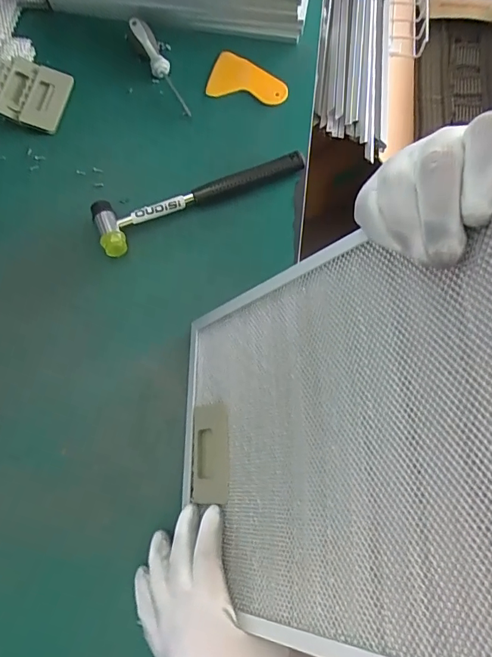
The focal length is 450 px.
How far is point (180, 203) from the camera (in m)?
0.498
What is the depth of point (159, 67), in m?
0.554
